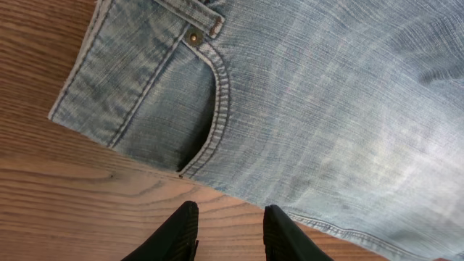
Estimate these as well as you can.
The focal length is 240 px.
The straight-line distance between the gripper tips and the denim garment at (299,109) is 11 cm.
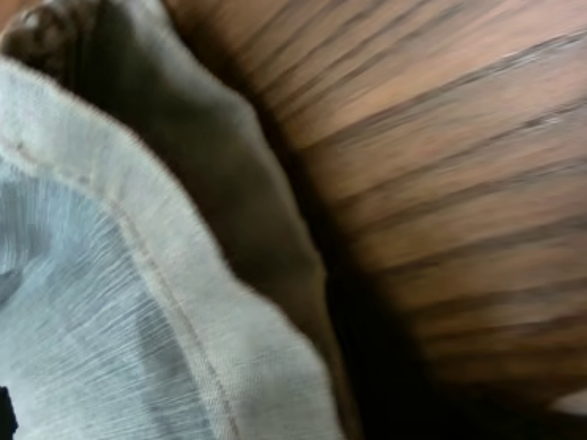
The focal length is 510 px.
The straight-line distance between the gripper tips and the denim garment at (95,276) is 5 cm.
